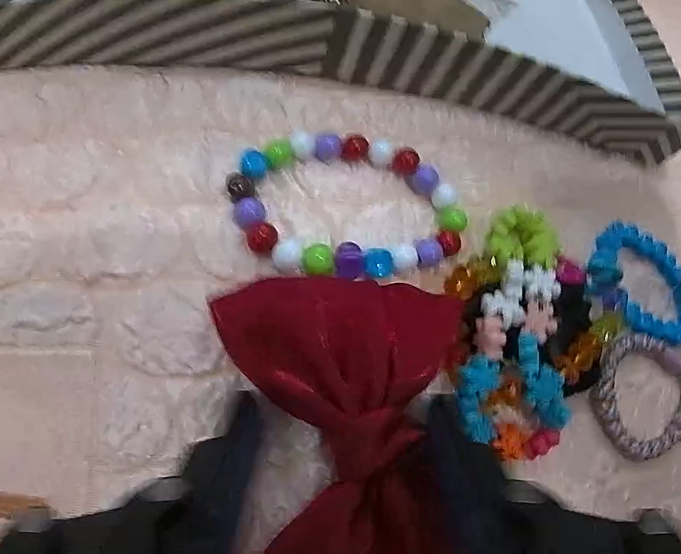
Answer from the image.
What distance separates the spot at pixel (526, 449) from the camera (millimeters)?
Roughly 128 mm.
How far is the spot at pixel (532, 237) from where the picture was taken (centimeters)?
Roughly 14.3 cm.
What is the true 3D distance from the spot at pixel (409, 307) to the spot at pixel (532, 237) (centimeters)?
Roughly 5.6 cm.
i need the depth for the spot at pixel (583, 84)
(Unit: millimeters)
Roughly 147 mm.
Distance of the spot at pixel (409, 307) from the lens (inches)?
Roughly 4.7 in.
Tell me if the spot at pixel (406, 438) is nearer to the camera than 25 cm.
Yes.
